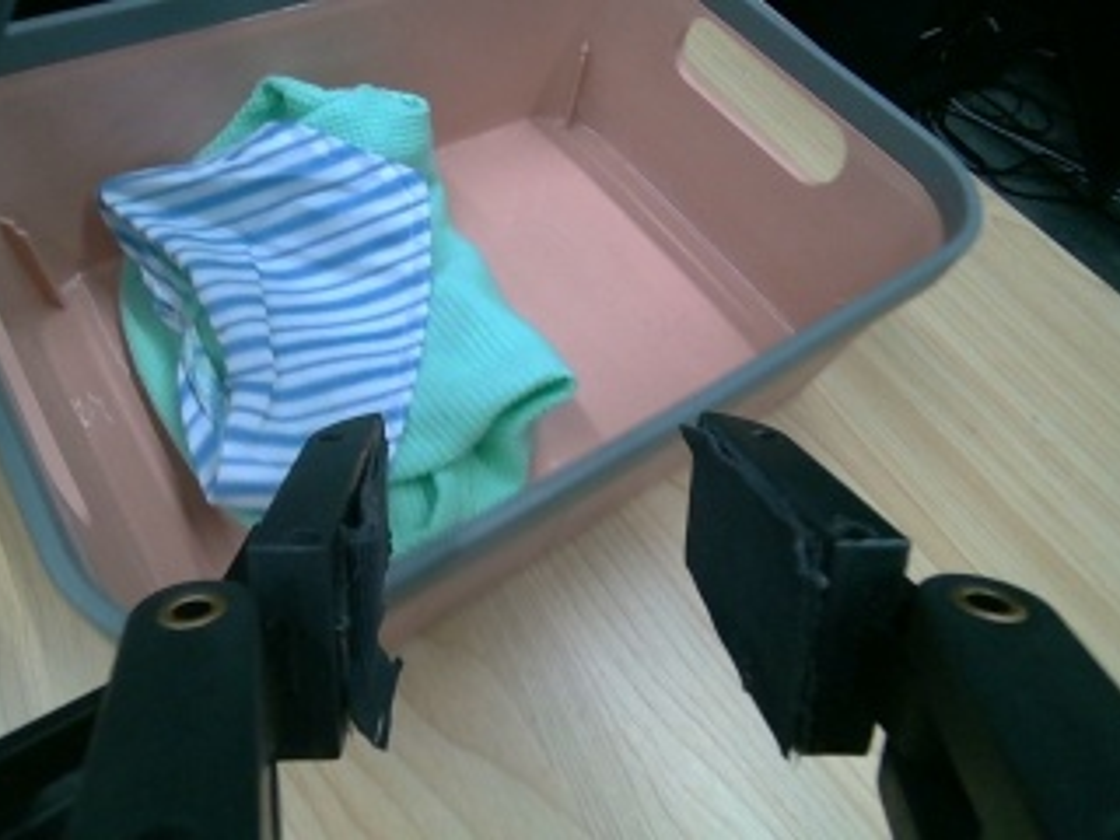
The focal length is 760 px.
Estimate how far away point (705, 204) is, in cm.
31.6
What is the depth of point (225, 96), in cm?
26.1
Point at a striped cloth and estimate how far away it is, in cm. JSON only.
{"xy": [271, 236], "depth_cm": 25.7}
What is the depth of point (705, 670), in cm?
23.2
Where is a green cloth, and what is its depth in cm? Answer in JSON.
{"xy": [495, 372], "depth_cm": 23.8}
